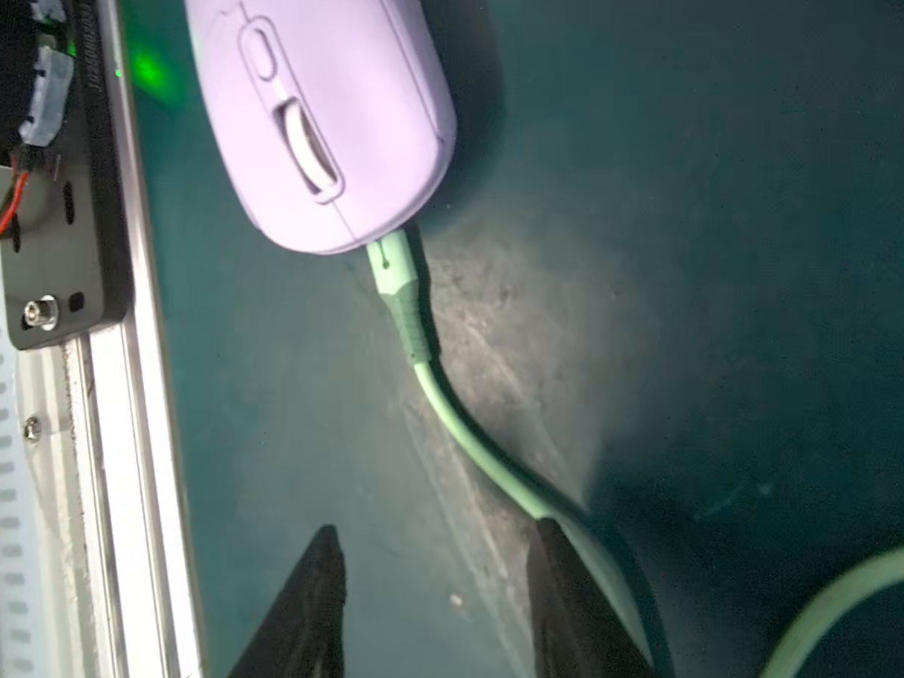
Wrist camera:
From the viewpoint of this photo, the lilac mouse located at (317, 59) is 11.2 centimetres away.
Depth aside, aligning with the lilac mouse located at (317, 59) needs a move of 2.5 centimetres to the left and 7.8 centimetres up.
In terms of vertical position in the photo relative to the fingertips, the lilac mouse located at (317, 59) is further up.
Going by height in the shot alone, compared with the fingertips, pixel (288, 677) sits lower.
